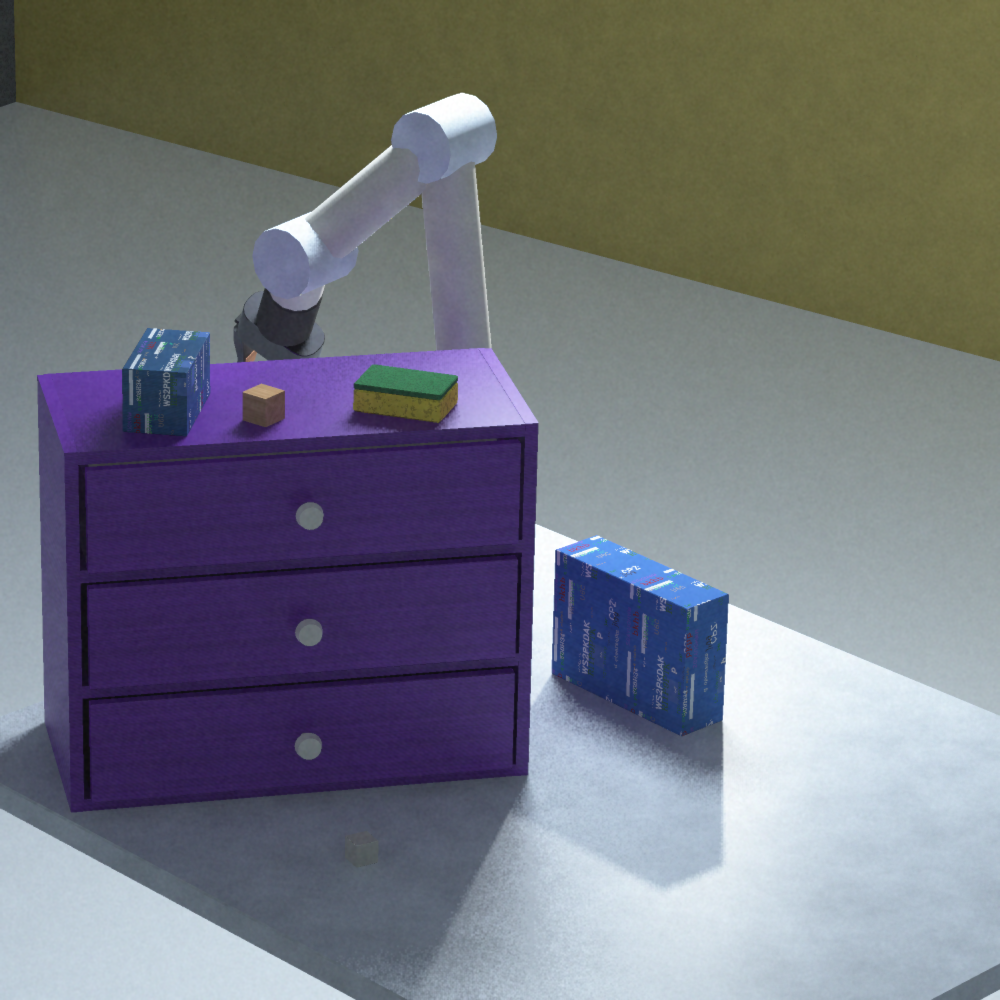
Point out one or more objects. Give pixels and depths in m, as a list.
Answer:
- box (166, 382): 4.095 m
- sponge (405, 393): 4.161 m

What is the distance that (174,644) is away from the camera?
163.80 inches

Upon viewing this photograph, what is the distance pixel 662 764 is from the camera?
4.353m

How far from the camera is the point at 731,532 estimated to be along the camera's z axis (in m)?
7.051

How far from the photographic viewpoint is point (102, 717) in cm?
417.4

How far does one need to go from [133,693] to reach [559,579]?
1.801 feet

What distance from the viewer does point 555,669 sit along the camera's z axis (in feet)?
14.912

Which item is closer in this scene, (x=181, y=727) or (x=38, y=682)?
(x=181, y=727)

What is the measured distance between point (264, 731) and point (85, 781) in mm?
196

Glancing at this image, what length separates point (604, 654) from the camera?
4.476 meters

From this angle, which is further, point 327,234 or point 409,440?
point 327,234

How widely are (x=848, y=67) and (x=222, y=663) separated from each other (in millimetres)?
3907

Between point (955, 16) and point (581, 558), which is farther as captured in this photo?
point (955, 16)

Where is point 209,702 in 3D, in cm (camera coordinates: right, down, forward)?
(-29.4, 20.5, 419.4)

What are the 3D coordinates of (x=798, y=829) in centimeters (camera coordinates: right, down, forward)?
(30.4, 33.6, 422.3)

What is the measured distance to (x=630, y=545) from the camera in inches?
275.19

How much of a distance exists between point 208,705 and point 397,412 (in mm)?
353

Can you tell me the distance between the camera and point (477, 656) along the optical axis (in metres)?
4.243
